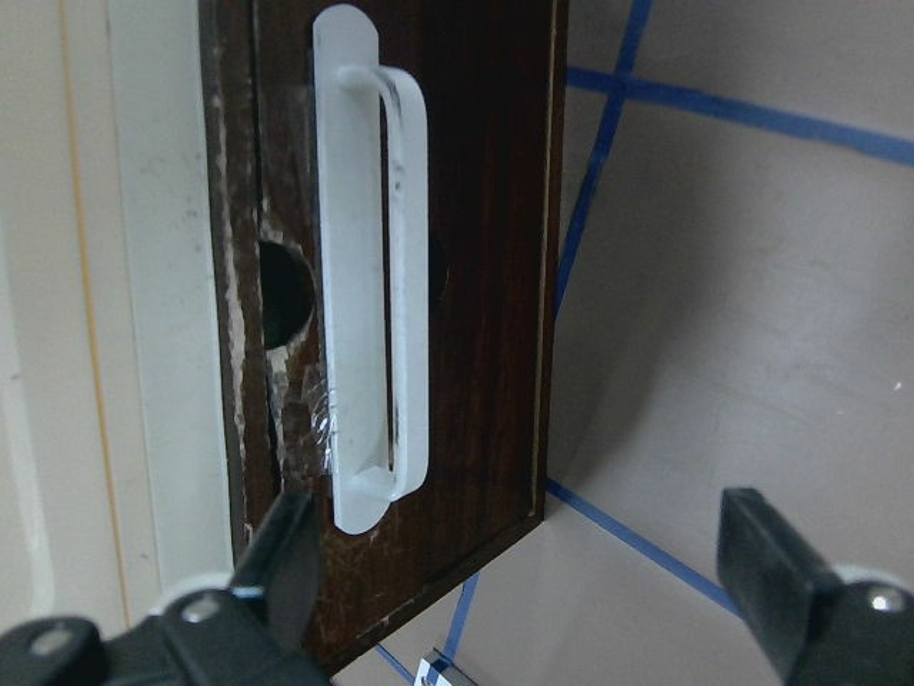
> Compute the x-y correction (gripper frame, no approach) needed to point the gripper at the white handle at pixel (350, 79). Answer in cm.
left: 5.4 cm, then up: 11.1 cm
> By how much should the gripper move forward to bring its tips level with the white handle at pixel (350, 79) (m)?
0.092 m
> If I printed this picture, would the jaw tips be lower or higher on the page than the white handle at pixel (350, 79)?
lower
